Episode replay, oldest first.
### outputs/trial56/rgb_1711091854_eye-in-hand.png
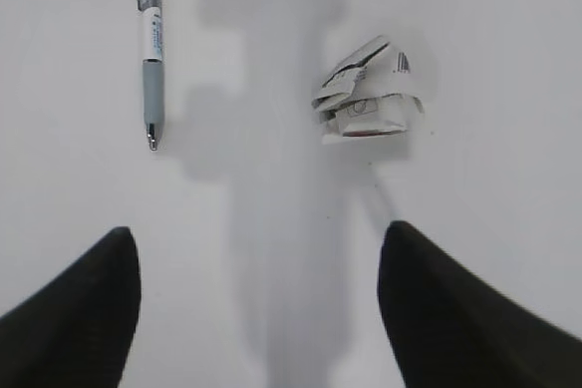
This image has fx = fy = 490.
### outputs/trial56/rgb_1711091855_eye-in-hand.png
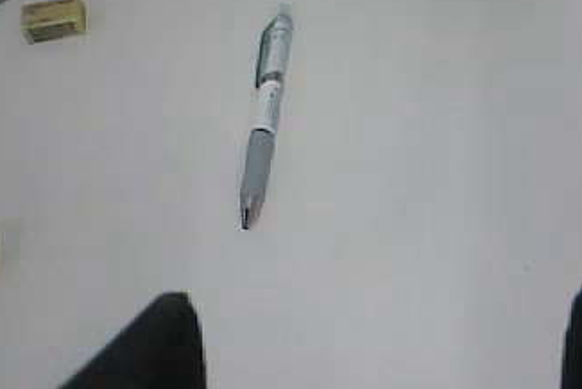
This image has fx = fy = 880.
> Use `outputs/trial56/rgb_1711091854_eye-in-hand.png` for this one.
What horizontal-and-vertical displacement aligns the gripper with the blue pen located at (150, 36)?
left: 6.2 cm and up: 1.8 cm
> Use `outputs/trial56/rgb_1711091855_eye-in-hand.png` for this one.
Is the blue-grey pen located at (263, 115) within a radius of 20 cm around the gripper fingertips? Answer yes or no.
no
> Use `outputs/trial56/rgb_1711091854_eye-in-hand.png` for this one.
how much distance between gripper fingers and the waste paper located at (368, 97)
~17.4 cm
